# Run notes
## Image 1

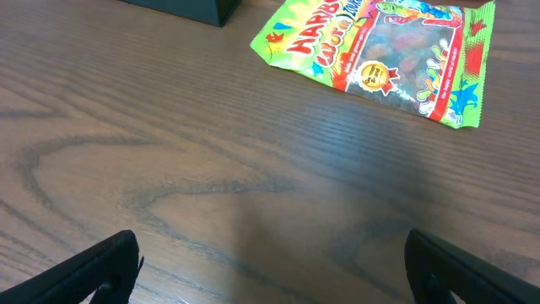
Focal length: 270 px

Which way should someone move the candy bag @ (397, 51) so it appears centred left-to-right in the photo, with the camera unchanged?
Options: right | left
left
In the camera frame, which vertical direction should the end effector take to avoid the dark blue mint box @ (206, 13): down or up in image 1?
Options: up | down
down
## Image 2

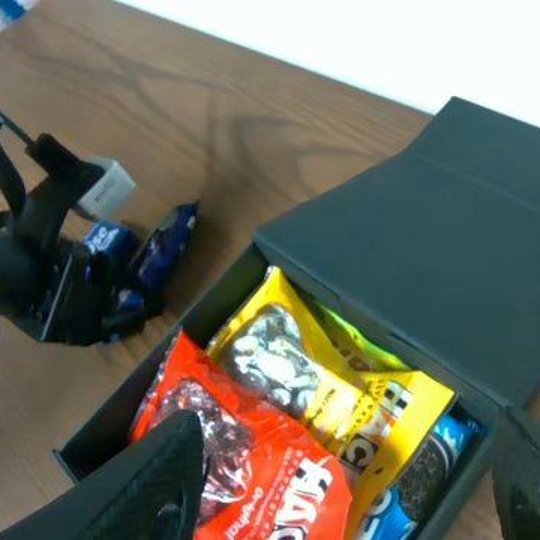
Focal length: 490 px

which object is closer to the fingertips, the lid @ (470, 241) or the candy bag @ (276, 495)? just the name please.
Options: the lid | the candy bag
the candy bag
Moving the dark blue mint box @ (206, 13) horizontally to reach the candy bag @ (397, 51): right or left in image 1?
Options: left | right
right
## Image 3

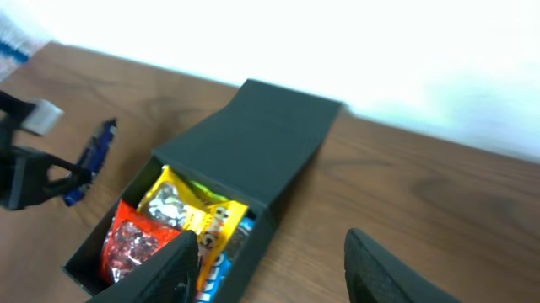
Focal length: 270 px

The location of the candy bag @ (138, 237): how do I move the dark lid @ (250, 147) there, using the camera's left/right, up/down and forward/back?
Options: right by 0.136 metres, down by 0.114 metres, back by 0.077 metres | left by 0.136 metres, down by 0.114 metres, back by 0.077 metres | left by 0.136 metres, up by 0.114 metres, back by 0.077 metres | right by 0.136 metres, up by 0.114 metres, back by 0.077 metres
left by 0.136 metres, down by 0.114 metres, back by 0.077 metres
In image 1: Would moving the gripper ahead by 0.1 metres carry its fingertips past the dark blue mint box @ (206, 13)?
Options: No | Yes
No
